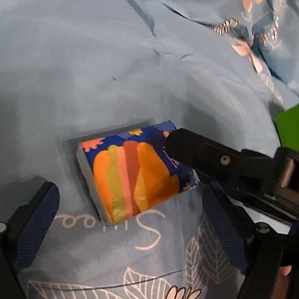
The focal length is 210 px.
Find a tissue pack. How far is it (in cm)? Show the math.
Pixel: (133, 172)
Opposite edges: (121, 132), (151, 207)
Span in the image = sqrt((151 - 121)**2 + (207 - 132)**2) = 81 px
Physical span ~ 5.1 cm
Depth = focal length * physical span / span in the image = 210 * 5.1 / 81 = 13.2 cm
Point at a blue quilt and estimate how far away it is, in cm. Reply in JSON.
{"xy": [98, 60], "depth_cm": 19.0}
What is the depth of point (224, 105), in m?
0.244
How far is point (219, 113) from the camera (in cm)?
23.2
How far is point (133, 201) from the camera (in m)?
0.118
